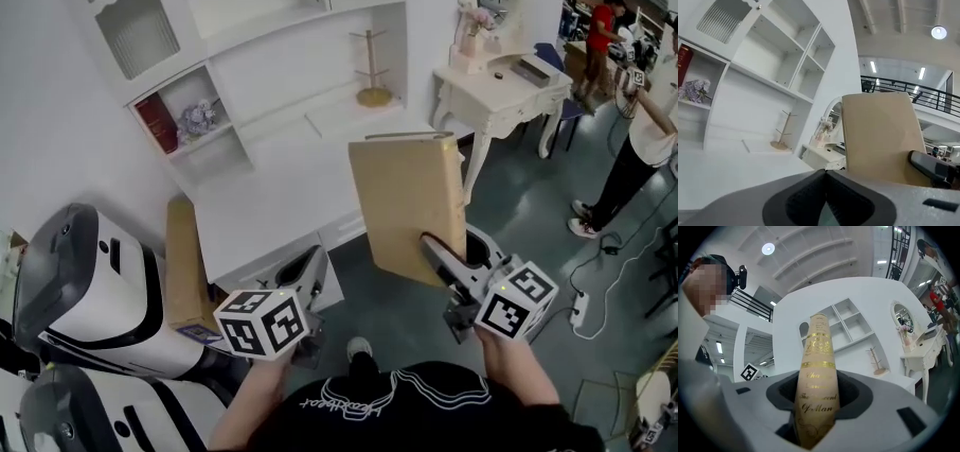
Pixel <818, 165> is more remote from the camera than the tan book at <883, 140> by 3.4 ft.
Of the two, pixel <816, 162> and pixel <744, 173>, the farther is pixel <816, 162>.
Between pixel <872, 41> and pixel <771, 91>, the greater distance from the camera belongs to pixel <872, 41>.
